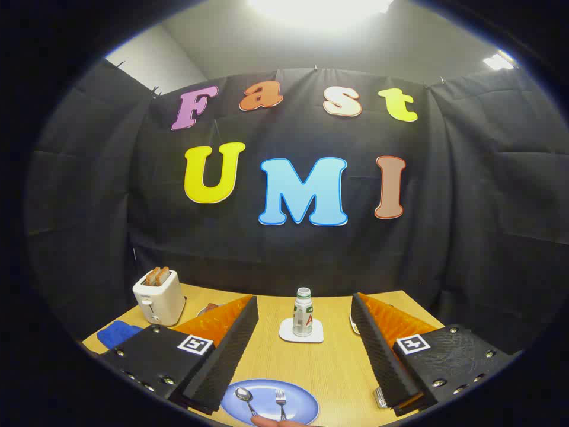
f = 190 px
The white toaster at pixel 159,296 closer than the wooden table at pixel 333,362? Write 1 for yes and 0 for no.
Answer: 0
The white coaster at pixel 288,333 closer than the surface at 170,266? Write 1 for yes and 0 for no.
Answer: 1
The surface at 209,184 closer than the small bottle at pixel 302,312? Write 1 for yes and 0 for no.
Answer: 0
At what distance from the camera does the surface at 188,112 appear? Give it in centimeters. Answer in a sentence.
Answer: The surface at 188,112 lies at roughly 74.1 centimeters from the camera.
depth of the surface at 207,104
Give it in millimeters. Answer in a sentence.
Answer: The camera is separated from the surface at 207,104 by 727 millimeters.
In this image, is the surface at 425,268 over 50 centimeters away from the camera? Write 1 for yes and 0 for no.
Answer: 1
